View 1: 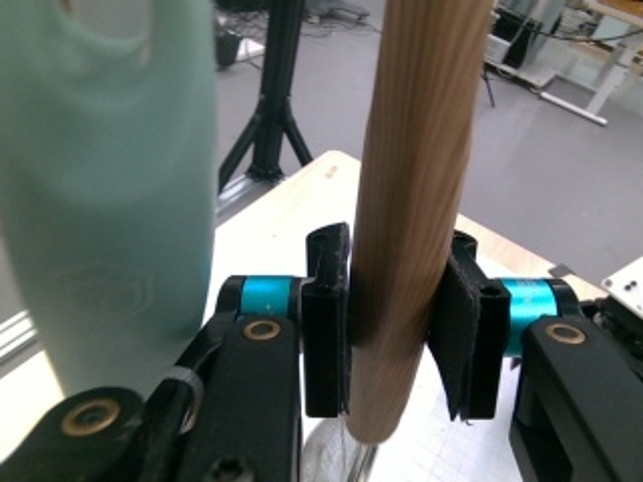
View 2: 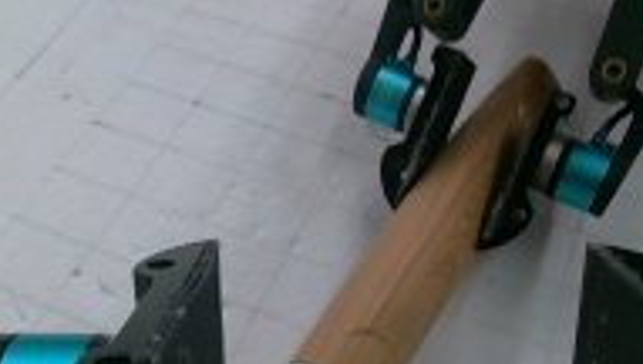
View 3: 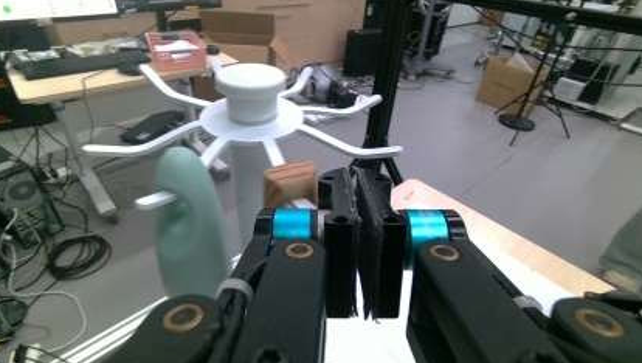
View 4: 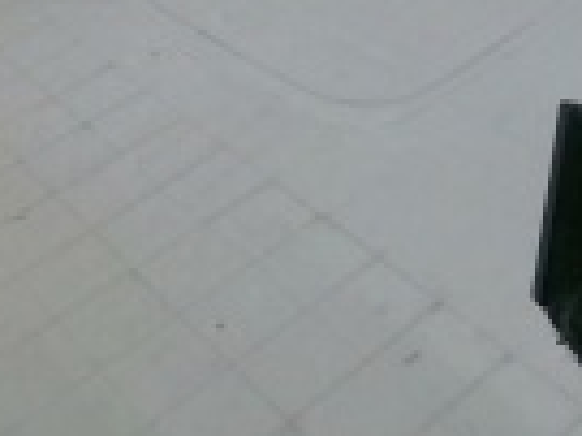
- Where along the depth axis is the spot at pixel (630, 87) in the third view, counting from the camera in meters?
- 3.17 m
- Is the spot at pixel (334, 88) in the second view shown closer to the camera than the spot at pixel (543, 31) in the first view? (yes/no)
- yes
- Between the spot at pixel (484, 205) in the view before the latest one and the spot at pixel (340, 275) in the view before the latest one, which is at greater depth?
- the spot at pixel (484, 205) in the view before the latest one
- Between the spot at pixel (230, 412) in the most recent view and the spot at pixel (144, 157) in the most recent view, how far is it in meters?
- 0.09 m
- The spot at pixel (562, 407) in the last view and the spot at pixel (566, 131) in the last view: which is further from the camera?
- the spot at pixel (562, 407) in the last view
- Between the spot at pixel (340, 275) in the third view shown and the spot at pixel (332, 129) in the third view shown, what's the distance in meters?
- 2.30 m
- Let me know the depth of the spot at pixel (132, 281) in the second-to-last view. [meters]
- 1.27 m
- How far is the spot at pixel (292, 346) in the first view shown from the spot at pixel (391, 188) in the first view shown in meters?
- 0.03 m
